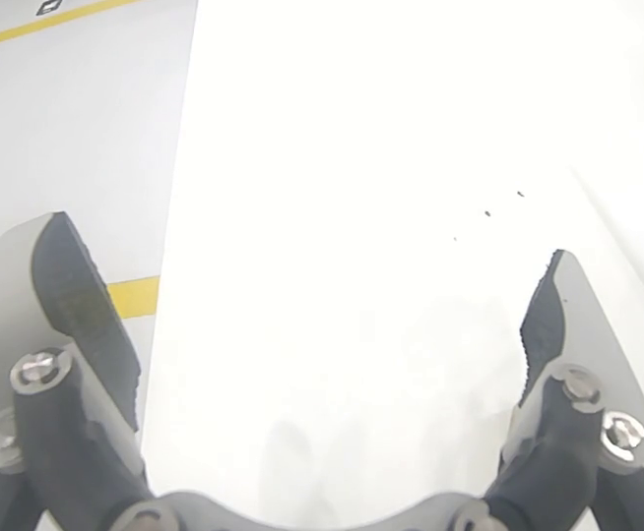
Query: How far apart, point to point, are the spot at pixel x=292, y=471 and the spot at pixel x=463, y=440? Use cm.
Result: 8.1 centimeters or so.
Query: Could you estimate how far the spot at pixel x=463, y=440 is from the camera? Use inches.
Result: 8.6 inches, roughly.
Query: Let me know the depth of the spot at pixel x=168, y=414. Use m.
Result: The camera is 0.257 meters from the spot at pixel x=168, y=414.
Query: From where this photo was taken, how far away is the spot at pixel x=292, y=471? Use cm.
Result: Close to 23.0 centimeters.
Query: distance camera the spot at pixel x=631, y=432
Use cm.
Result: It's about 8.4 centimeters away.
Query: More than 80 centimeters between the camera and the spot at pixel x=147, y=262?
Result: Yes.
